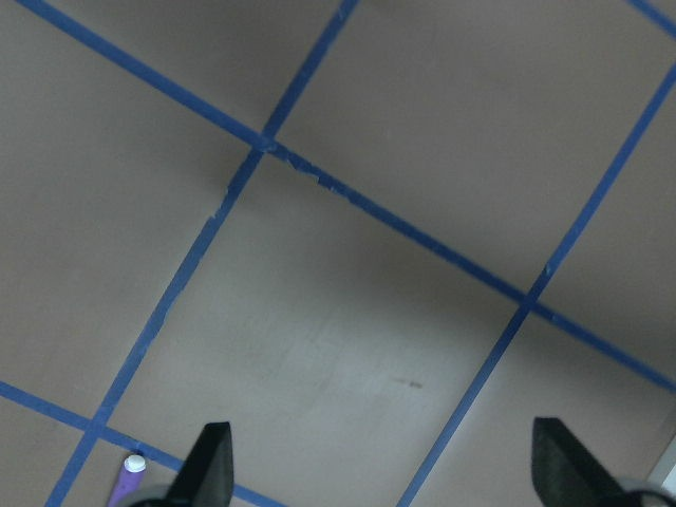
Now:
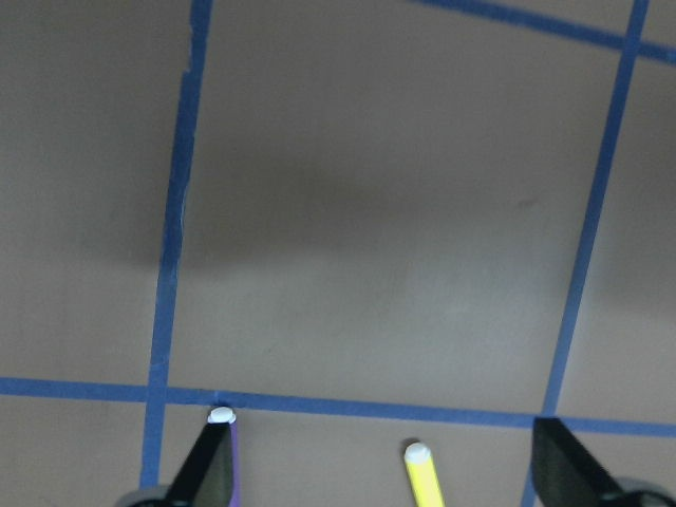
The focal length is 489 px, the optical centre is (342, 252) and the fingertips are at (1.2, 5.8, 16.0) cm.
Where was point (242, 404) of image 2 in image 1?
[154, 458]
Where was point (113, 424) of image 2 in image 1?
[54, 439]
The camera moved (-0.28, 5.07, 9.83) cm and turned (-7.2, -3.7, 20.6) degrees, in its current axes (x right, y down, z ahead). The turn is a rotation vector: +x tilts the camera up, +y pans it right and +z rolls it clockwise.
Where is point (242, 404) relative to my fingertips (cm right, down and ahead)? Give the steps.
Same point in image 1: (154, 458)
Lens distortion: small, but the point shifts too little to triangulate reliably
Depth: about 27.1 cm
Right of the camera = (x - centre x) * depth / focal length = (242 - 342) * 27.1 / 489 = -5.5 cm
Down from the camera = (y - centre y) * depth / focal length = (404 - 252) * 27.1 / 489 = 8.4 cm
Offset = (right, down, depth) - fingertips = (-5.5, 8.4, 27.1) - (1.2, 5.8, 16.0) = (-6.7, 2.6, 11.1) cm
Between the fingers? no
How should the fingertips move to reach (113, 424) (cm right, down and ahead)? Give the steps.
Same point in image 1: (54, 439)
Lens distortion: small
Without the rotation = (54, 439) rotated by (7.2, 3.7, -20.6) degrees = (173, 444)
Shift in x = 173 - 113 = 60 px
Pixels from centre = 173 - 342 = -169 px
Depth = (focal length * move right - pixels from centre * move ahead) / shift = (489 * (-0.28) - (-169) * 9.83) / 60 = (-136.92 - (-1661.27)) / 60 = 1524.35 / 60 = 25.4 cm
Right of the camera = (x - centre x) * depth / focal length = (113 - 342) * 25.4 / 489 = -11.9 cm
Down from the camera = (y - centre y) * depth / focal length = (424 - 252) * 25.4 / 489 = 8.9 cm
Offset = (right, down, depth) - fingertips = (-11.9, 8.9, 25.4) - (1.2, 5.8, 16.0) = (-13.1, 3.1, 9.4) cm
Between the fingers? no
